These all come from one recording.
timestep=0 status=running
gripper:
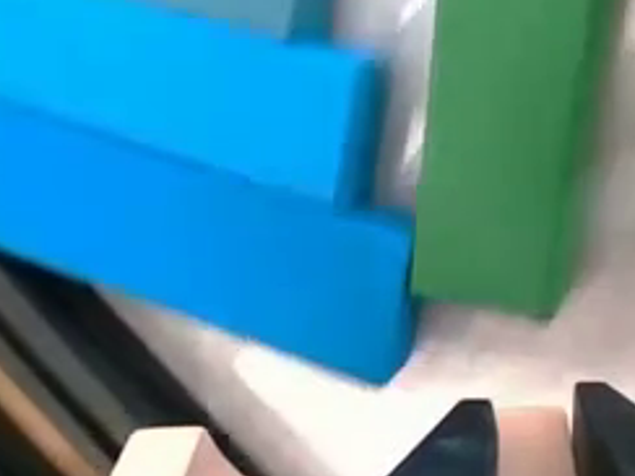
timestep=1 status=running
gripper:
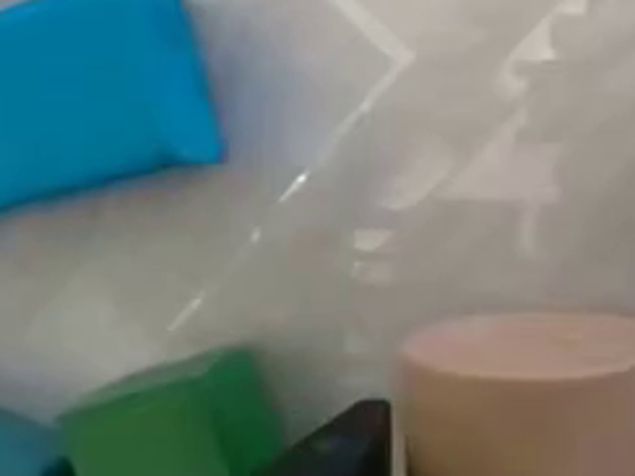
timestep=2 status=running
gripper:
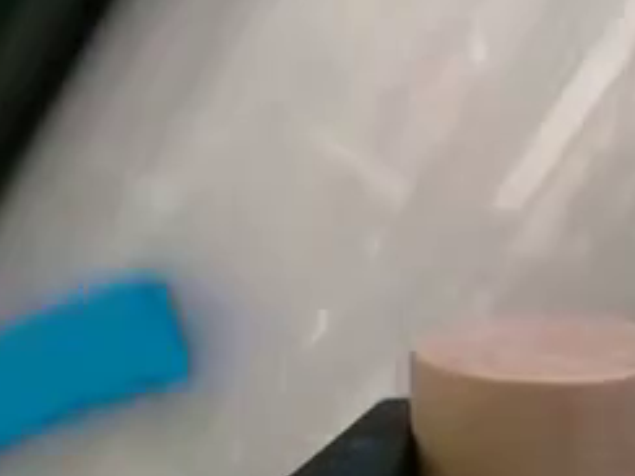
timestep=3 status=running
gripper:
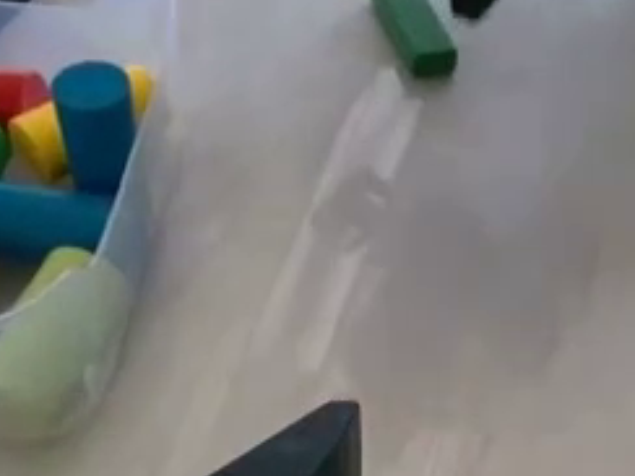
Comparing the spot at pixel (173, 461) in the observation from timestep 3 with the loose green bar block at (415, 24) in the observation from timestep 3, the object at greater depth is the loose green bar block at (415, 24) in the observation from timestep 3.
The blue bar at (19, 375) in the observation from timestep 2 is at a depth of 183 mm.
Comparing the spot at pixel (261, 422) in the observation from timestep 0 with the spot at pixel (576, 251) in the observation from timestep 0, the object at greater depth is the spot at pixel (261, 422) in the observation from timestep 0.
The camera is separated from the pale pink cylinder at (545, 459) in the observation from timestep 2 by 82 mm.
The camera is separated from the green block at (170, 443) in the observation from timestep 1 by 112 mm.
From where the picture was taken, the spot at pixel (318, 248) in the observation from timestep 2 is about 173 mm away.
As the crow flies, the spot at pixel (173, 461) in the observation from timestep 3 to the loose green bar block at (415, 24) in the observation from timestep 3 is 261 mm.
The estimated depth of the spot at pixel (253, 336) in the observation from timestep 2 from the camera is 179 mm.
